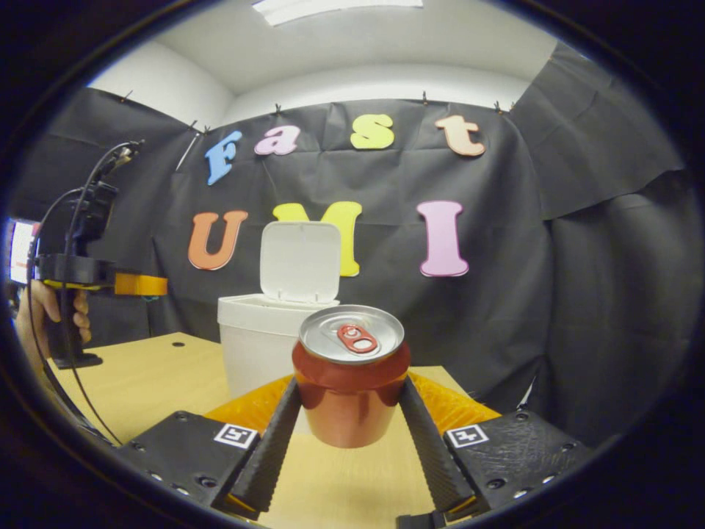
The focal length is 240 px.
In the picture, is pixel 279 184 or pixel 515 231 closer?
pixel 515 231

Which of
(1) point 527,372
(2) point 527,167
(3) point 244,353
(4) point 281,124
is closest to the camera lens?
(3) point 244,353

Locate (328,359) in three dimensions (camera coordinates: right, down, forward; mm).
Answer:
(-11, 48, 98)

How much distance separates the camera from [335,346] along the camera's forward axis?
0.347 ft

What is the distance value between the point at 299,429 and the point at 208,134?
1.697 meters

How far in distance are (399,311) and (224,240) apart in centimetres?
77.2

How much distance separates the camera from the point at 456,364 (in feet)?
2.297

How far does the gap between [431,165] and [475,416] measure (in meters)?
0.926

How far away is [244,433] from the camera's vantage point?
59 millimetres

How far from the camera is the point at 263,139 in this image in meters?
0.974

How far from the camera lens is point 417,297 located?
740mm

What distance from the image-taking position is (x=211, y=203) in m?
0.941

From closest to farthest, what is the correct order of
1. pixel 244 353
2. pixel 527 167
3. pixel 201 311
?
pixel 244 353 < pixel 527 167 < pixel 201 311

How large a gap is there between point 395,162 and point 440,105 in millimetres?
499

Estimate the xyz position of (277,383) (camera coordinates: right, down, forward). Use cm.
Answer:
(-4.4, 7.9, 11.7)

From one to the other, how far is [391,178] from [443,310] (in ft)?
1.892

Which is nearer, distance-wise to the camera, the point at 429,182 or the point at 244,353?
the point at 244,353

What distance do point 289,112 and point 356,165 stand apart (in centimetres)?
61.8

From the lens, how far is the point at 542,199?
62.7 cm

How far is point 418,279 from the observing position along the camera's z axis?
2.439ft

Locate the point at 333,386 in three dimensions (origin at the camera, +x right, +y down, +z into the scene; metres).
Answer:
(-0.009, 0.063, 0.094)

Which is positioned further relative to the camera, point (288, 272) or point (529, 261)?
point (529, 261)

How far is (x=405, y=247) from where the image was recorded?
0.772m
